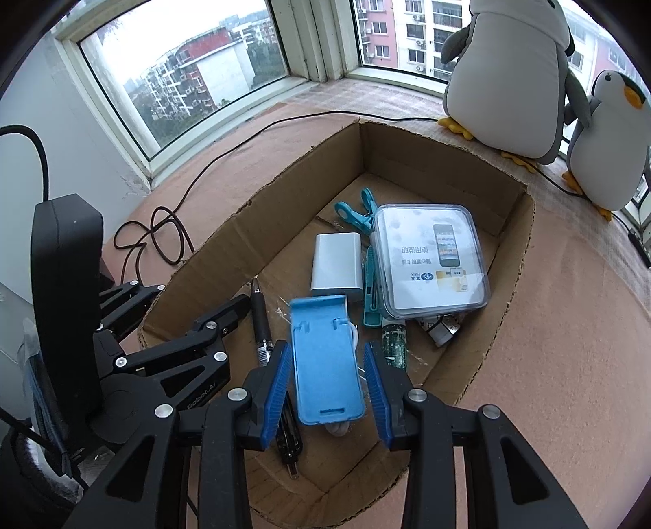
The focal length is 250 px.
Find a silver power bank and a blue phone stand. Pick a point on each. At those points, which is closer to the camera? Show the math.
Silver power bank: pixel (338, 265), depth ≈ 17.2 cm
Blue phone stand: pixel (325, 366), depth ≈ 13.7 cm
Depths: 13.7 < 17.2
Answer: blue phone stand
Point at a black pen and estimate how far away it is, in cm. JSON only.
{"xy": [258, 313], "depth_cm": 17.6}
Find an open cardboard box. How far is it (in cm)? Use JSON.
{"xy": [513, 261], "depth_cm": 12.3}
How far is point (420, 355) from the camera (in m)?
0.16
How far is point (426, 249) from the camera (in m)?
0.14
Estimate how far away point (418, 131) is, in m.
0.28
